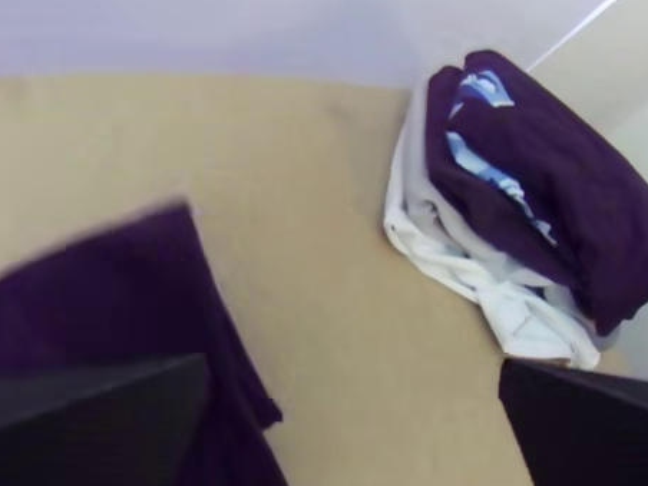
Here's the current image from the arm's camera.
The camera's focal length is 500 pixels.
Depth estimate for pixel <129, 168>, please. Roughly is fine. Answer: about 323 millimeters
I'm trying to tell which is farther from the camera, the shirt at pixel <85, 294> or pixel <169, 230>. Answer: pixel <169, 230>
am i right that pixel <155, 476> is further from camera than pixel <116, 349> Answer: no
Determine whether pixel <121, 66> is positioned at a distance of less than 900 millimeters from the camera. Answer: yes
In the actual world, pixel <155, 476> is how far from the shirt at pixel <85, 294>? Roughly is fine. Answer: about 216 millimeters
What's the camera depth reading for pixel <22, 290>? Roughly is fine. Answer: about 245 millimeters
